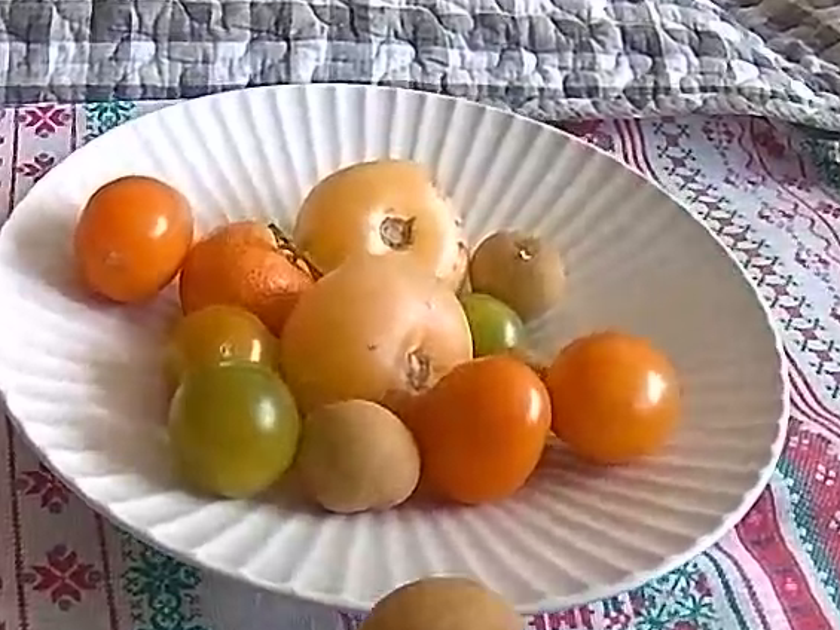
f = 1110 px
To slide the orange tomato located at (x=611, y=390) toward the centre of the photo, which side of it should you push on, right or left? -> Right
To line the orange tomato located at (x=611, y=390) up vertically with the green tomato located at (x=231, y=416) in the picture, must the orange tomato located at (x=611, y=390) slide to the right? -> No
